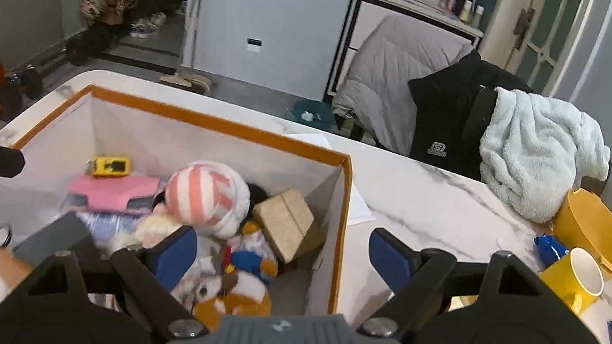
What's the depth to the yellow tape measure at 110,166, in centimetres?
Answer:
33.1 centimetres.
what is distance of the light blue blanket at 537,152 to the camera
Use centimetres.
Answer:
46.4 centimetres.
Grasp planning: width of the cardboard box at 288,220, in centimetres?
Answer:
4.6 centimetres.
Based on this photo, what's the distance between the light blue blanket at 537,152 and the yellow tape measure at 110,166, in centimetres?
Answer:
65.6 centimetres.
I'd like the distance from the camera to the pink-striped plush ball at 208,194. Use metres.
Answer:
0.256 metres.
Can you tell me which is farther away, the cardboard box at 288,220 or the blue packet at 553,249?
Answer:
The blue packet.
